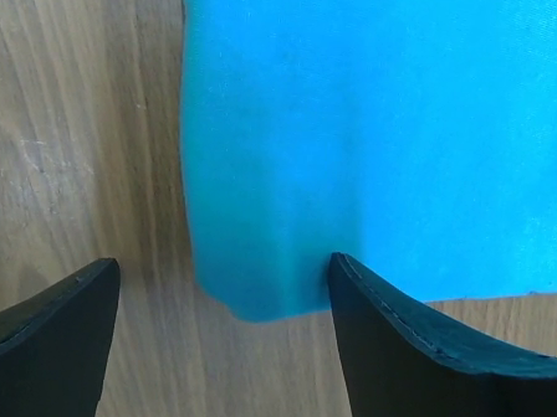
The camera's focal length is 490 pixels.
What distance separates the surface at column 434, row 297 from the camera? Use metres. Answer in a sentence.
In camera coordinates, the surface at column 434, row 297 has a depth of 0.165m.
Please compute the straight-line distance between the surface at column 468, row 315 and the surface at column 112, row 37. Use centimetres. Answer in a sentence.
Taking depth into account, the surface at column 468, row 315 and the surface at column 112, row 37 are 15.4cm apart.
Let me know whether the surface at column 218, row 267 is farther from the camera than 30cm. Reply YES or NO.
NO
